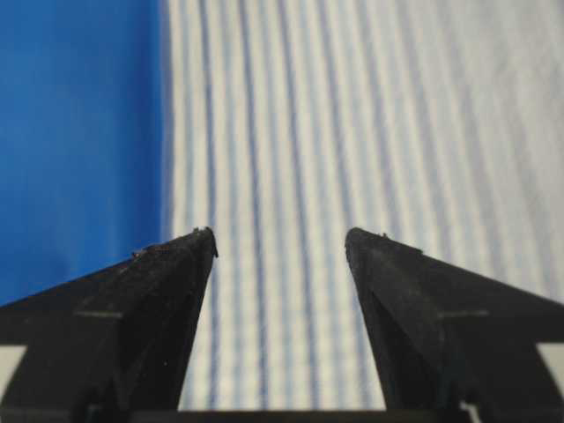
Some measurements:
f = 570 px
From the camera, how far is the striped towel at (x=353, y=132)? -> 35.7cm.
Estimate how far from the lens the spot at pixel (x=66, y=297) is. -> 9.5cm.
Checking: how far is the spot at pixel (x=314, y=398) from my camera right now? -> 30.3cm.
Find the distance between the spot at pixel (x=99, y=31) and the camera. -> 39.3cm.
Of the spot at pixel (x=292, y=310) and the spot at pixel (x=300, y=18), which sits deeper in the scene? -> The spot at pixel (x=300, y=18).
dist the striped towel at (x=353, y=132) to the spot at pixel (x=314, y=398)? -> 16.1cm.
